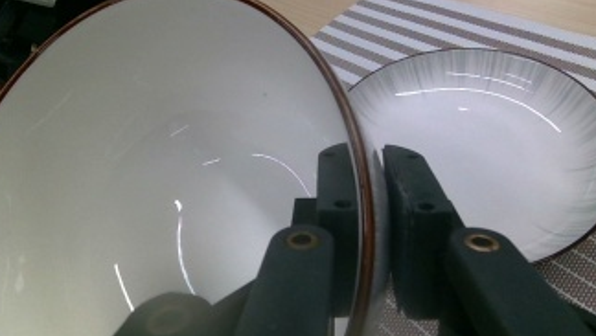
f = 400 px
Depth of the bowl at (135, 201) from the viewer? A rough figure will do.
Approximately 188 mm.
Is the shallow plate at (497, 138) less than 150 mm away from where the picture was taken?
No
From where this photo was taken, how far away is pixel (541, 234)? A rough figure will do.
Maybe 212 mm.
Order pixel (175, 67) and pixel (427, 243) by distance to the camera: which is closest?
Pixel (427, 243) is nearer.
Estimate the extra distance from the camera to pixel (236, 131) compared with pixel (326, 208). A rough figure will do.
That's about 100 mm.
